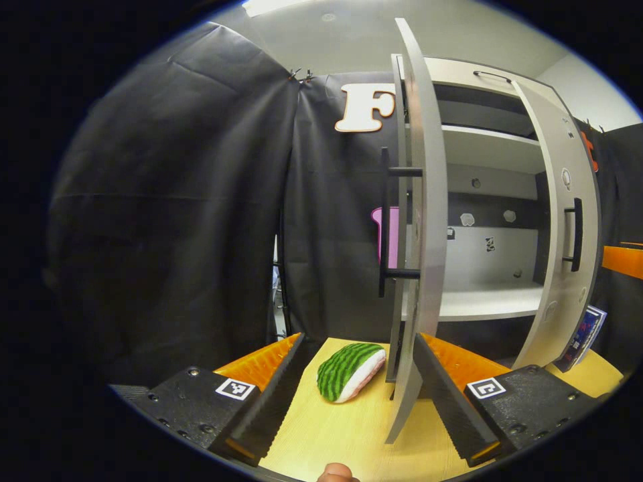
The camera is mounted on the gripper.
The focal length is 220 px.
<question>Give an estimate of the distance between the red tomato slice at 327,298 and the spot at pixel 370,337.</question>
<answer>This photo doesn't show any red tomato slice.</answer>
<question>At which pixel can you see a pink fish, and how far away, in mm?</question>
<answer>I don't see any pink fish in this image.</answer>
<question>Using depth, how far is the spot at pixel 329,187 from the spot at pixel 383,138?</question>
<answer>roughly 295 millimetres</answer>
